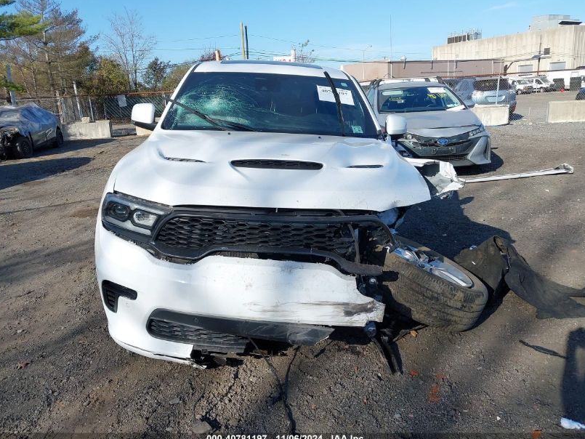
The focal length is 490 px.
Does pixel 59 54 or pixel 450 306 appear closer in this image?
pixel 450 306

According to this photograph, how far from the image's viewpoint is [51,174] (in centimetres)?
1121

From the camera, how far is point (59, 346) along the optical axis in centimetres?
337

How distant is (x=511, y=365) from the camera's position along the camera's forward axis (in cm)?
311

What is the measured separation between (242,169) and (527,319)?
8.02 ft

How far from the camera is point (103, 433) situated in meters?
2.51

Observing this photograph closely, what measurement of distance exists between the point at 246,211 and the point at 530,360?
2079mm

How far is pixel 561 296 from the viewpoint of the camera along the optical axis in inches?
144

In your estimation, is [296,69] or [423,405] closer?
[423,405]

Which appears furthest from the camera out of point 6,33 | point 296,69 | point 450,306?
point 6,33

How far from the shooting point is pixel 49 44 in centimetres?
3181

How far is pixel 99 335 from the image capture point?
3.49m

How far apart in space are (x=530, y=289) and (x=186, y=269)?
8.44 feet

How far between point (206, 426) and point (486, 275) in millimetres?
2293

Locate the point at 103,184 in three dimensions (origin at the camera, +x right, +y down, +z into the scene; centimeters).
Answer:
(-369, -69, 954)

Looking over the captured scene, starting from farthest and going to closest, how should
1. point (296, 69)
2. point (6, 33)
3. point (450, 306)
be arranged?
1. point (6, 33)
2. point (296, 69)
3. point (450, 306)

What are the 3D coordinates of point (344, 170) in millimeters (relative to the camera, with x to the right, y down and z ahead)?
(305, -286, 2855)

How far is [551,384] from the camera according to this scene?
289cm

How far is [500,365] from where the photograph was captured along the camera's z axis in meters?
3.10

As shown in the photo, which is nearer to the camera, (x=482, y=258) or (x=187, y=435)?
(x=187, y=435)

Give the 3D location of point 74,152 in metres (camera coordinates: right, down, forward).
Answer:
(-6.98, -2.15, 15.61)

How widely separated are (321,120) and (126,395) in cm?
244

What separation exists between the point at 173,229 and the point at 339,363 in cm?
138
